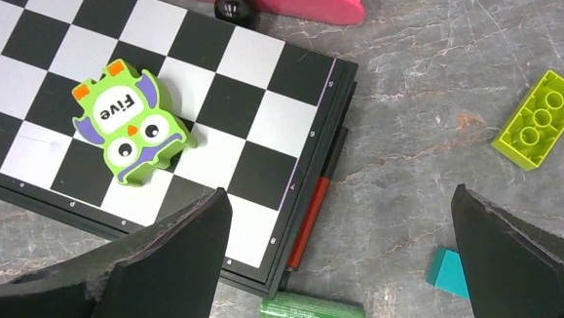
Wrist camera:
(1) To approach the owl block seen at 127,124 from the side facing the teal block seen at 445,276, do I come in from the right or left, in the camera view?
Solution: right
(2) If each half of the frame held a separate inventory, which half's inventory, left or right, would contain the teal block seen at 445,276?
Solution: right
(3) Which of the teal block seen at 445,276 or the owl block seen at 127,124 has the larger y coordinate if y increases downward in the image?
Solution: the teal block
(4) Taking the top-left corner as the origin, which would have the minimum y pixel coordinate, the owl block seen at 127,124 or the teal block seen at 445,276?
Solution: the owl block
